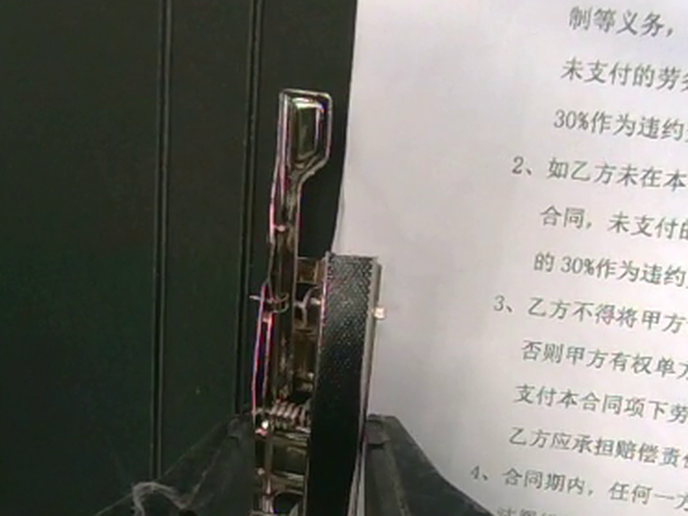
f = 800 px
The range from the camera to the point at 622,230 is 15.3 cm.
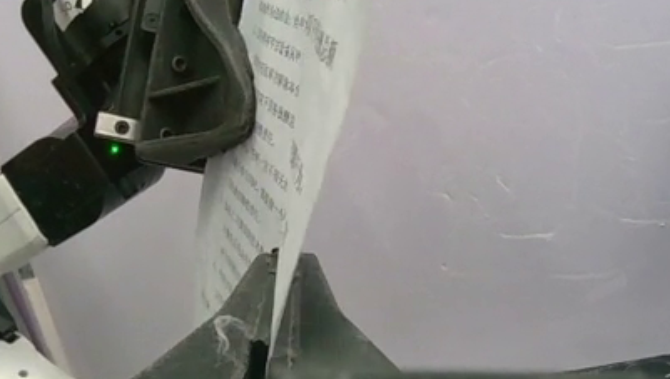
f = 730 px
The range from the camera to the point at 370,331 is 82.8 cm.
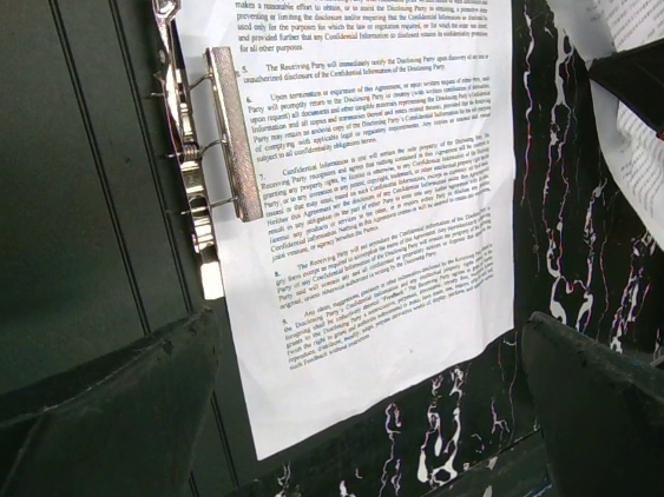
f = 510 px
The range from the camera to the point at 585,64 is 36.2 cm.
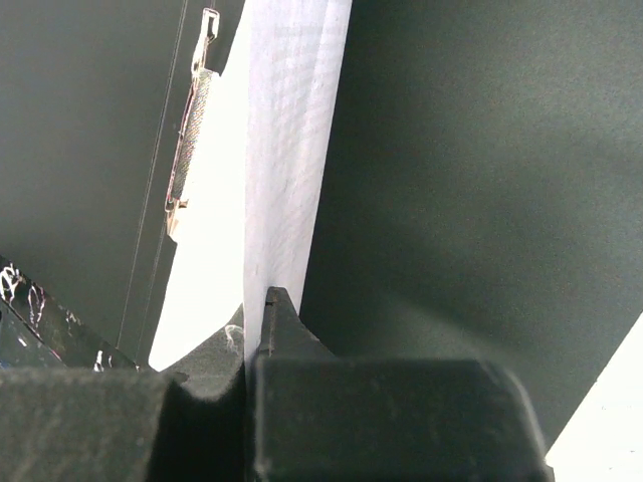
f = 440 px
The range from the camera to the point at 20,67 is 31.4 cm.
